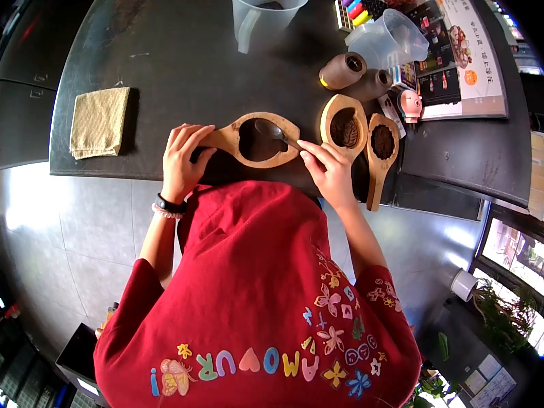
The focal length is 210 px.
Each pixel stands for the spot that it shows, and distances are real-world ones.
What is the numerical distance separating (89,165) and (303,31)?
552mm

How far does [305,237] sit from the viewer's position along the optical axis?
1.025 ft

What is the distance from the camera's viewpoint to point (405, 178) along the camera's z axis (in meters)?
0.452

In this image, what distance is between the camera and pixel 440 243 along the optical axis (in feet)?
5.919

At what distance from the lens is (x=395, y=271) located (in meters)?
1.663

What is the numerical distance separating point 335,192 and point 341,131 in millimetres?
146

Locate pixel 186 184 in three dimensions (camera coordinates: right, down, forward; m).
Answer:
(-0.139, -0.032, 0.321)

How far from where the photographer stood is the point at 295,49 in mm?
347

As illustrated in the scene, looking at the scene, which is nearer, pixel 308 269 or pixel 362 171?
pixel 308 269

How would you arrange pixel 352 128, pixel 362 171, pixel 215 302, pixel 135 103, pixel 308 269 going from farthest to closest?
pixel 362 171, pixel 352 128, pixel 135 103, pixel 308 269, pixel 215 302

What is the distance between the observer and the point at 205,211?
0.335 m

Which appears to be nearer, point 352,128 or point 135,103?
point 135,103

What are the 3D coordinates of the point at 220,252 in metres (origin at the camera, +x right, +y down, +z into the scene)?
(-0.058, 0.055, 0.228)

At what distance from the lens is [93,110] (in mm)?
281

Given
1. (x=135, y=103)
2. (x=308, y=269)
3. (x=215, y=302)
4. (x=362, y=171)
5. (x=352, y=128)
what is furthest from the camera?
(x=362, y=171)

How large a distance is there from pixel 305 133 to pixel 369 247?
24.8cm

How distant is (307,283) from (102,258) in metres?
1.709

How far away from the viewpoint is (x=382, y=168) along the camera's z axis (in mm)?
409

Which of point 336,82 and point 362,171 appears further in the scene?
point 362,171

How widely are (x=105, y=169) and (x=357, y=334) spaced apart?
20.14 inches

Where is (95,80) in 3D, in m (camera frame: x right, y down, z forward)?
(-0.375, -0.277, 0.269)

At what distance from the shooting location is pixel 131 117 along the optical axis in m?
0.315

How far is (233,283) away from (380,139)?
1.320 ft
